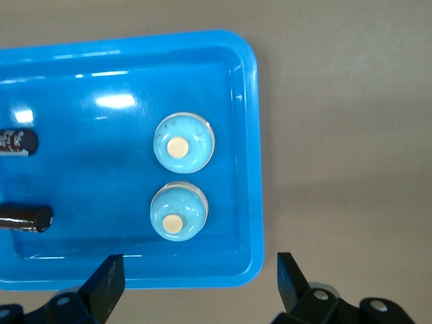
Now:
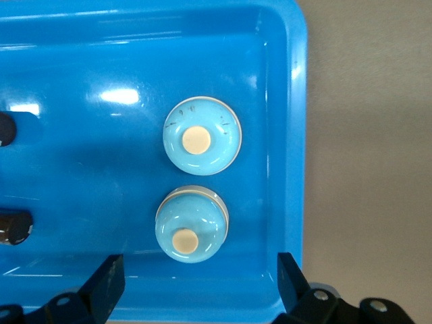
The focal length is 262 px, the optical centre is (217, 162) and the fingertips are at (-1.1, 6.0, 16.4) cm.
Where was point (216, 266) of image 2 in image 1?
[200, 245]
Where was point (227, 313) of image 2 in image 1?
[208, 279]
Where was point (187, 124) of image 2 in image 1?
[170, 135]
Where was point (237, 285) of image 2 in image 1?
[217, 258]
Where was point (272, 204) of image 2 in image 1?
[239, 193]
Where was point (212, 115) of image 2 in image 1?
[189, 128]
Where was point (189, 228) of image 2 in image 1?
[175, 214]
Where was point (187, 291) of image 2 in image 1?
[177, 264]
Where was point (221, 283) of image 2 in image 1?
[204, 257]
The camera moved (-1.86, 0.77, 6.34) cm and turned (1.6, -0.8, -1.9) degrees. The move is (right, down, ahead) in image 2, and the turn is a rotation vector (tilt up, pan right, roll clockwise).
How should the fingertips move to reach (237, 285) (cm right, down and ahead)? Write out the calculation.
Match in image 1: (217, 258)
Lens distortion: small
With the camera's turn undone = (217, 258) rotated by (-1.6, 0.8, 1.9) degrees = (217, 266)
Shift in x = 217 - 237 = -20 px
Pixels from centre = 217 - 217 = 0 px
Depth = (focal length · move right - pixels from centre · move ahead) / shift = (262 · (-1.86) - 0 · 6.34) / (-20) = (-487.32 - 0) / (-20) = -487.32 / (-20) = 24.4 cm
Right of the camera = (x - centre x) · depth / focal length = (237 - 217) · 24.4 / 262 = 1.9 cm
Down from the camera = (y - centre y) · depth / focal length = (285 - 162) · 24.4 / 262 = 11.5 cm
From the fingertips = (right, down, depth) - fingertips = (1.9, 11.5, 24.4) - (-1.1, 6.0, 16.4) = (3.0, 5.5, 8.0) cm
Would the fingertips close on that exact spot? no
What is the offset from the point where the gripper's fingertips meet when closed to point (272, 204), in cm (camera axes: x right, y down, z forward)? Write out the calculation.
Match in image 1: (239, 193)
Lens distortion: small
With the camera's turn undone = (239, 193) rotated by (-1.6, 0.8, 1.9) degrees = (242, 201)
Shift in x = 242 - 272 = -30 px
Pixels from centre = 242 - 217 = 25 px
Depth = (focal length · move right - pixels from centre · move ahead) / shift = (262 · (-1.86) - 25 · 6.34) / (-30) = (-487.32 - 158.5) / (-30) = -645.82 / (-30) = 21.5 cm
Right of the camera = (x - centre x) · depth / focal length = (272 - 217) · 21.5 / 262 = 4.5 cm
Down from the camera = (y - centre y) · depth / focal length = (204 - 162) · 21.5 / 262 = 3.4 cm
From the fingertips = (right, down, depth) - fingertips = (4.5, 3.4, 21.5) - (-1.1, 6.0, 16.4) = (5.6, -2.6, 5.1) cm
Would the fingertips close on that exact spot? no
